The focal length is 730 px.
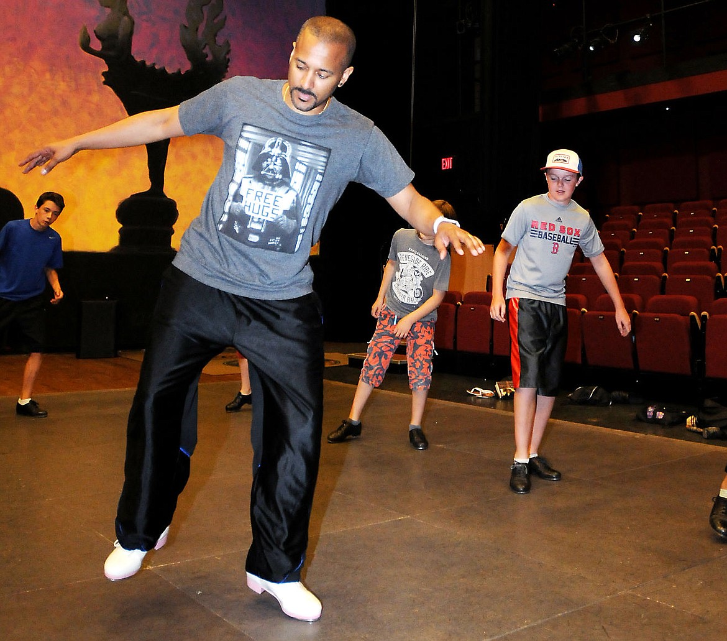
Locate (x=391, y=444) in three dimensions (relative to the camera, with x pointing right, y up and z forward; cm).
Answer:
(18, -80, 473)

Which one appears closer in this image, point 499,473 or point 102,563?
point 102,563

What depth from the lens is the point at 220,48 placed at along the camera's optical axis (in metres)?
10.7

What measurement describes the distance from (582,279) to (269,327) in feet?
21.6

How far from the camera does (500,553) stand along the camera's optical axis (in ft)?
9.14

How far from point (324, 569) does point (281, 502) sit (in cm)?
58

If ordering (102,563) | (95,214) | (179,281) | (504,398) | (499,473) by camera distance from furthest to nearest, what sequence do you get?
1. (95,214)
2. (504,398)
3. (499,473)
4. (102,563)
5. (179,281)

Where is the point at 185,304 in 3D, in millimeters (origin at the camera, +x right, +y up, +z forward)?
(-523, 46, 2146)

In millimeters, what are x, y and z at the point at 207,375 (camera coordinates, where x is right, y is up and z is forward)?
(-1695, -600, 7930)

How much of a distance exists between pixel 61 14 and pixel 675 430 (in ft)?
29.1

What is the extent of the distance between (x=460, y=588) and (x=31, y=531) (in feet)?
5.69

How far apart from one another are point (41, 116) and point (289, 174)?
336 inches

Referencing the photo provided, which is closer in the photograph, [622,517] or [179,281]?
[179,281]

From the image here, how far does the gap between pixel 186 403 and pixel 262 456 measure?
0.96 feet

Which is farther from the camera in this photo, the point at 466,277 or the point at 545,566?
the point at 466,277

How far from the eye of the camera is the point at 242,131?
2.12 m

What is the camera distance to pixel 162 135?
2.21m

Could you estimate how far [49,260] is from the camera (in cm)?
555

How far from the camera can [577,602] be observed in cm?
234

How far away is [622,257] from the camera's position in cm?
946

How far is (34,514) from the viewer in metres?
3.16

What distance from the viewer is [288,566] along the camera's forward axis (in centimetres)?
217

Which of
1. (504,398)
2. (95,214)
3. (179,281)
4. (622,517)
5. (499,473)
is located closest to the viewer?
(179,281)
